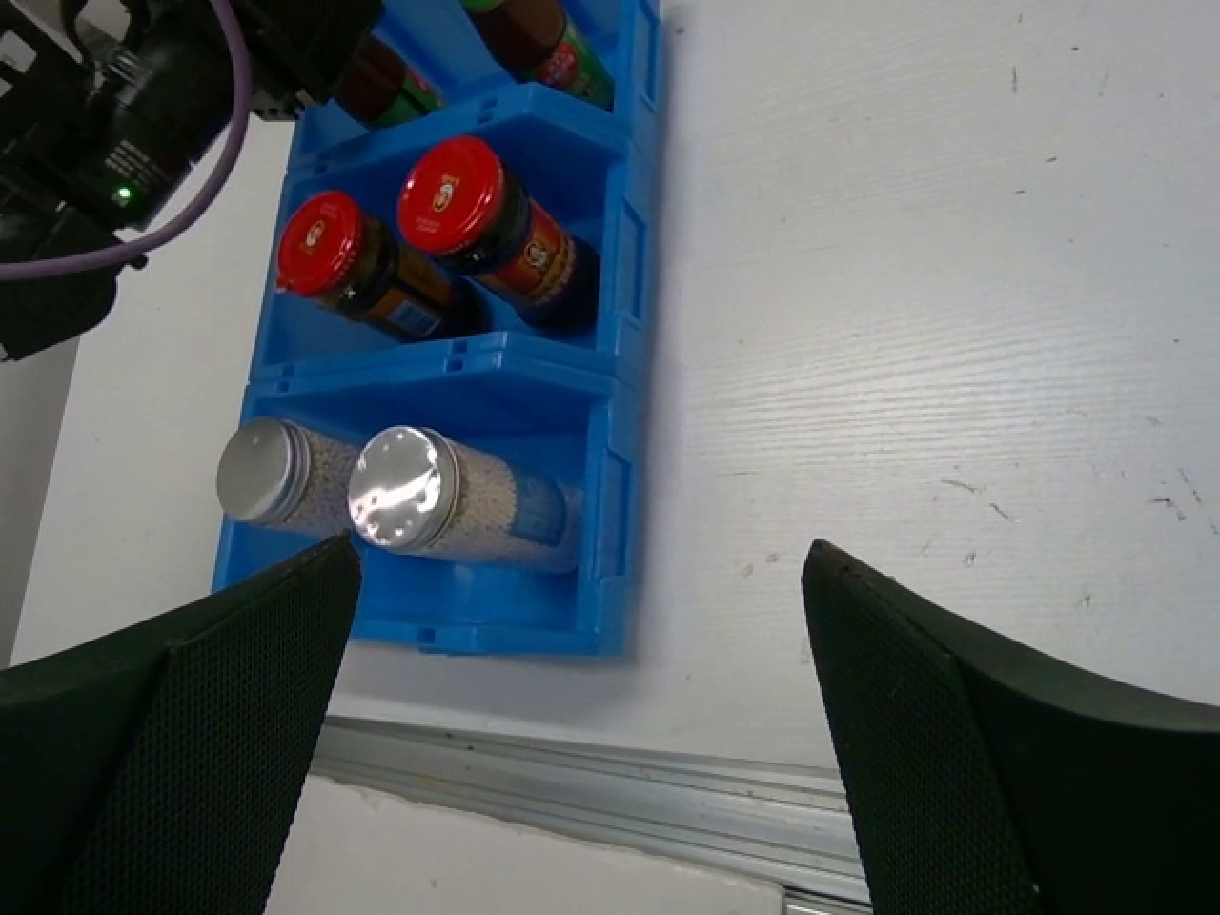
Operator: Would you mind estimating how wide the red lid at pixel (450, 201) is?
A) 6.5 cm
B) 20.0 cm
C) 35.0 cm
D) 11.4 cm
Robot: A
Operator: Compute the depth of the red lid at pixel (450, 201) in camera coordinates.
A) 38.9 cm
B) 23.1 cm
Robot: A
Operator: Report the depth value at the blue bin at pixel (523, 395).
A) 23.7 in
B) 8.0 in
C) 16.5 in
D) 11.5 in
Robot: C
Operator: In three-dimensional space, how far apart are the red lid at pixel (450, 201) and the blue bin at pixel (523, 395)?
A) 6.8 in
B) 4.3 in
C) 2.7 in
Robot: B
